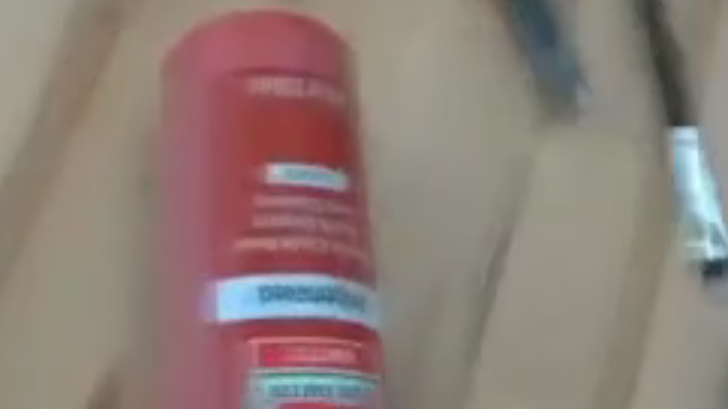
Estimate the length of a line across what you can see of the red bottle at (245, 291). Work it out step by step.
Actual size ≈ 4.7 cm
Opposite edges: (160, 291), (374, 291)
Size in pixels = 374 − 160 = 214 px
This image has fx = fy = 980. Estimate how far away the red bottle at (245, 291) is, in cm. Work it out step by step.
Depth = focal length × actual size ÷ size in pixels = 980 × 4.7 ÷ 214 = 21.5 cm
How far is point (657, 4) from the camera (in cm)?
29.7
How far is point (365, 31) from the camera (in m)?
0.283
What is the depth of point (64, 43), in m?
0.269
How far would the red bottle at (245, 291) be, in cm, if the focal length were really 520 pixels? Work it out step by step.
Depth = focal length × actual size ÷ size in pixels = 520 × 4.7 ÷ 214 = 11.4 cm
